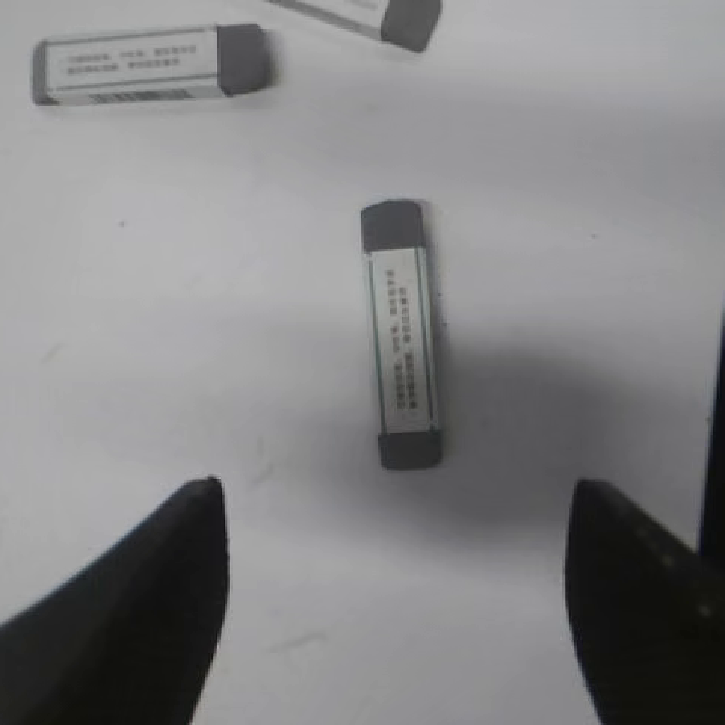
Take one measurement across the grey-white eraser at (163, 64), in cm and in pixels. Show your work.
Real span ≈ 6.5 cm
Edge pixels: (32, 72), (269, 58)
Apparent span = √((269 - 32)² + (72 - 58)²) = 237 px
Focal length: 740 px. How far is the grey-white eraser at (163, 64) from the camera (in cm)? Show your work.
Depth = focal length × real span / apparent span = 740 × 6.5 / 237 = 20.3 cm
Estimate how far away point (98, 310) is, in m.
0.20
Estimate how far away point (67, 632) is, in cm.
7.6
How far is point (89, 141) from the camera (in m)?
0.20
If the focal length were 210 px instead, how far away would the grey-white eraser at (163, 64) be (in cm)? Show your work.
Depth = focal length × real span / apparent span = 210 × 6.5 / 237 = 5.8 cm
